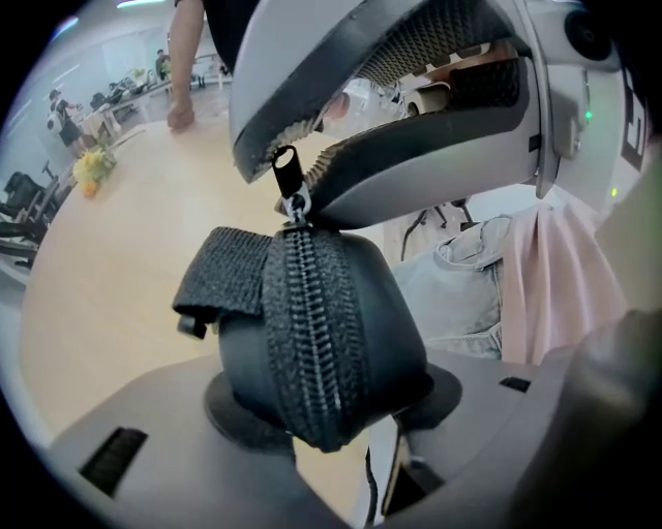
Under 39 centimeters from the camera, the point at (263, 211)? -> Yes.
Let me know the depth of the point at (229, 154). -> Approx. 0.266 meters.
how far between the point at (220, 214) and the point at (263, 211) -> Approx. 0.067 meters.
